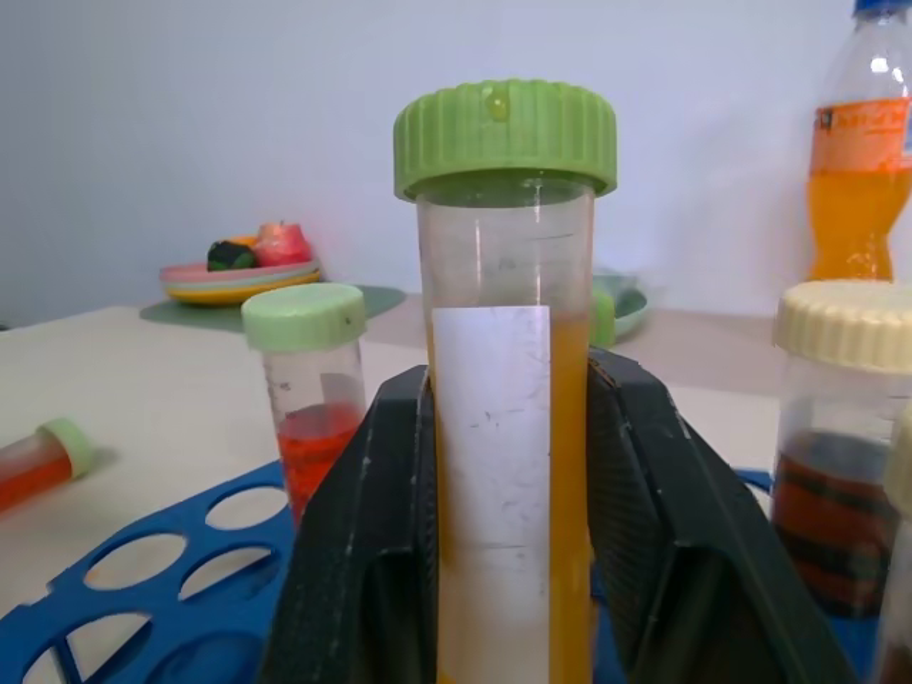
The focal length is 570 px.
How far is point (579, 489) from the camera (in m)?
0.09
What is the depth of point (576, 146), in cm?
7.4
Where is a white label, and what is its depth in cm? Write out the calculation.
Pixel: (492, 352)
Endpoints: (446, 496), (548, 494)
Size in pixels = sqrt((548 - 446)^2 + (496 - 494)^2) = 102 px
True size: about 1.5 cm
Distance from the camera = focal length * true size / size in pixels = 570 * 1.5 / 102 = 8.4 cm
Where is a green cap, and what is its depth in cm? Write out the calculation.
Pixel: (315, 317)
Endpoints: (243, 322), (365, 313)
Size in pixels = sqrt((365 - 243)^2 + (322 - 313)^2) = 122 px
True size: about 3.4 cm
Distance from the camera = focal length * true size / size in pixels = 570 * 3.4 / 122 = 15.9 cm
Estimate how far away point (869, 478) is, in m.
0.13
